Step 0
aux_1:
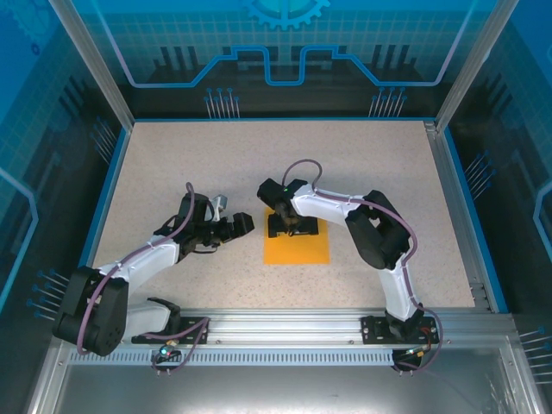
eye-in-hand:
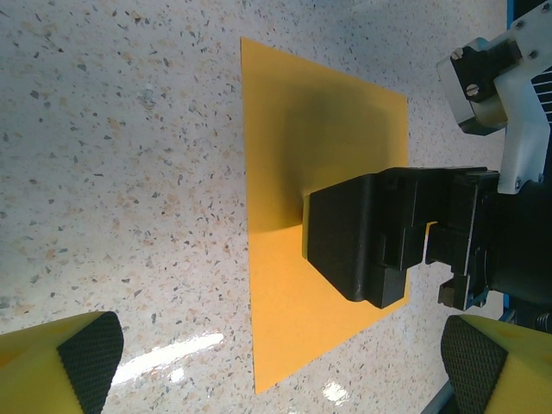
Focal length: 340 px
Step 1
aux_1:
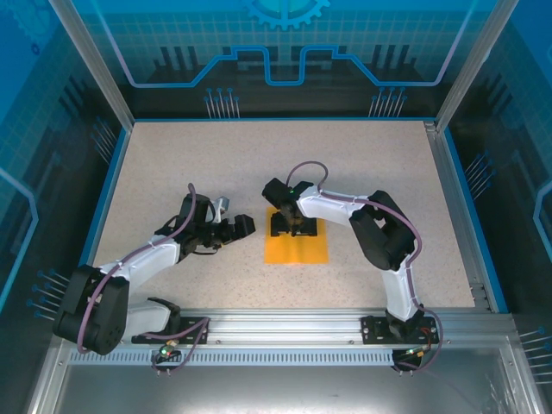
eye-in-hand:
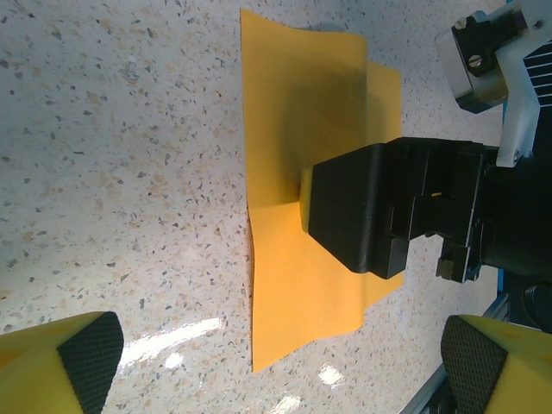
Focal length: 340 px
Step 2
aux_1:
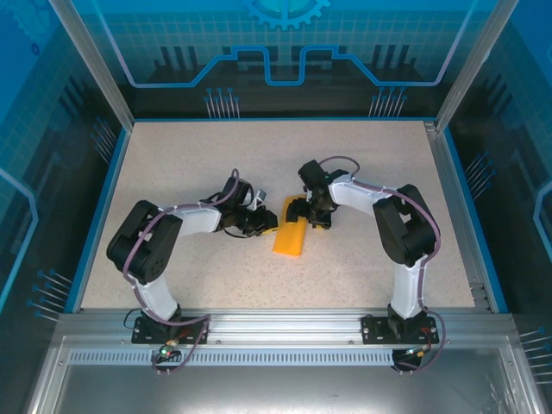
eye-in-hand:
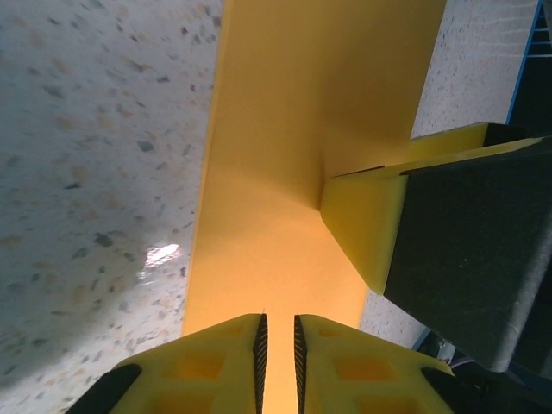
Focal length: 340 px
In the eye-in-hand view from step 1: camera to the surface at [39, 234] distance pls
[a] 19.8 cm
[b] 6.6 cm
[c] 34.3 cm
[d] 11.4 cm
[d] 11.4 cm
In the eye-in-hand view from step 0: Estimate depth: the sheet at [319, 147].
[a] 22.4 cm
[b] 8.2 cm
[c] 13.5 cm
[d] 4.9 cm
[a] 22.4 cm
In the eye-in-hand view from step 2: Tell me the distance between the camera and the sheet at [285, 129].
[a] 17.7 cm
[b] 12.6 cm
[b] 12.6 cm
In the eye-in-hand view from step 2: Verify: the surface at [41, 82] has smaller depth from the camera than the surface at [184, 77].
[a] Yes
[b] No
[a] Yes
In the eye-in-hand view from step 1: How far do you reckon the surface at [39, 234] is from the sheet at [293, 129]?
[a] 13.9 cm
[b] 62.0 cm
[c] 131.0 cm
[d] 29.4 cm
[a] 13.9 cm
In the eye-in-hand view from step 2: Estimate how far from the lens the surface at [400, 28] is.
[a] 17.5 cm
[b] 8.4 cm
[a] 17.5 cm
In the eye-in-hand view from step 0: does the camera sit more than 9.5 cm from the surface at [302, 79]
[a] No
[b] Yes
[b] Yes
